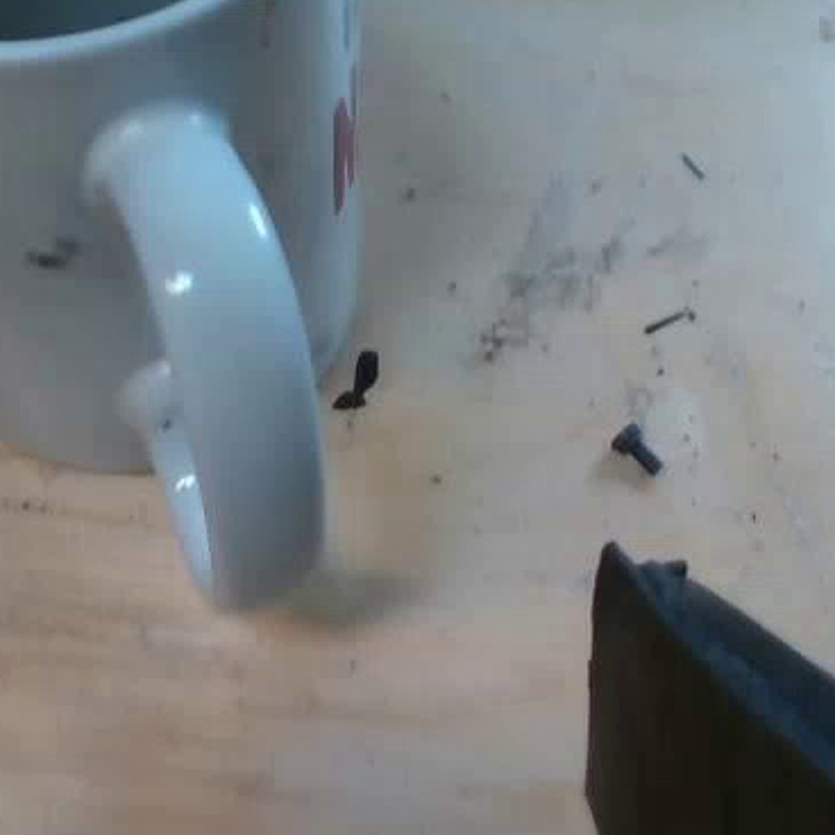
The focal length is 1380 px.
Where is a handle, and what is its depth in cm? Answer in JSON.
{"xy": [225, 409], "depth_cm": 16.6}
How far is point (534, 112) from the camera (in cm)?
28.4
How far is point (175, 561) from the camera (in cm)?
23.2
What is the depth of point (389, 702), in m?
0.215
